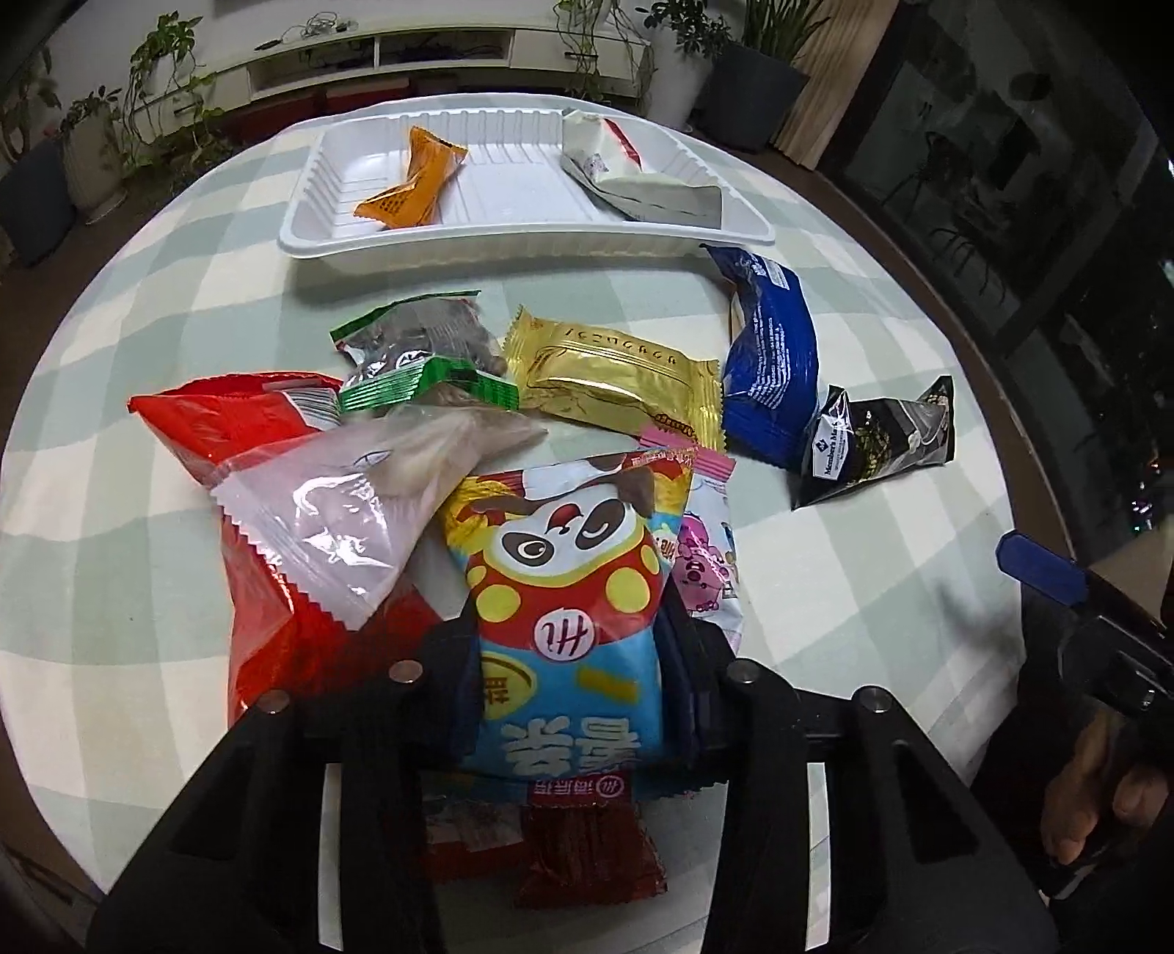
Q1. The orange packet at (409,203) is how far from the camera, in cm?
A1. 19.3 cm

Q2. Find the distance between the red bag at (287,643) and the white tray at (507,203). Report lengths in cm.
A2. 26.4 cm

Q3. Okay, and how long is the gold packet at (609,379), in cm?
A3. 8.8 cm

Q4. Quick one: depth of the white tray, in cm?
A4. 24.4 cm

